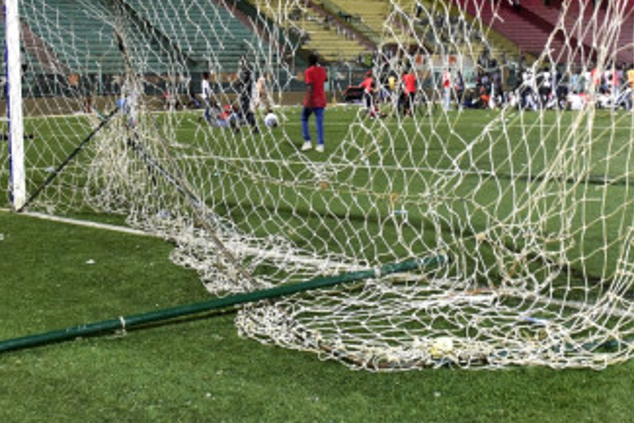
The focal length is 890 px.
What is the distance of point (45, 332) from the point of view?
14.8 feet

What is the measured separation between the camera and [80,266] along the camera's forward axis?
6.14m

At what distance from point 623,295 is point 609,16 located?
61.0 inches

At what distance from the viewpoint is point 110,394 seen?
12.1 feet

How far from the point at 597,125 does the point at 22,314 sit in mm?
3415

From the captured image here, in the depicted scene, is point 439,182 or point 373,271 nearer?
point 373,271

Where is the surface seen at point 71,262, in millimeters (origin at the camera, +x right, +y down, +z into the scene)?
(-1606, 320, 6278)

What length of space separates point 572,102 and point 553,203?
1.97 m

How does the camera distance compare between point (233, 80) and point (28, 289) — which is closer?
point (28, 289)

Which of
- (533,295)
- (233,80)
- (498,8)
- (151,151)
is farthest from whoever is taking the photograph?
(233,80)

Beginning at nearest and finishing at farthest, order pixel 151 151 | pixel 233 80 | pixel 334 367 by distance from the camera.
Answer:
pixel 334 367
pixel 151 151
pixel 233 80

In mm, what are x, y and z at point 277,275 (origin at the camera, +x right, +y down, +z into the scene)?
(-226, 389, 5637)

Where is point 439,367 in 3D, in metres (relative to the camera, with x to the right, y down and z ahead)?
(0.51, 0.64, 3.70)

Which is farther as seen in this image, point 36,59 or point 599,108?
point 36,59

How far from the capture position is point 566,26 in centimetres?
561

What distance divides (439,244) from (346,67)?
22.7m

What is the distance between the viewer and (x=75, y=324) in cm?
475

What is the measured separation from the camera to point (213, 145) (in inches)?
415

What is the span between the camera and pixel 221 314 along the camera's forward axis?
189 inches

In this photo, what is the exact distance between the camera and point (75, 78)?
11.0 m

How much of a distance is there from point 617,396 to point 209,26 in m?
15.3

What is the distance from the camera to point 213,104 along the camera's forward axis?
1047 centimetres

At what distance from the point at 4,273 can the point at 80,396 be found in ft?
8.45
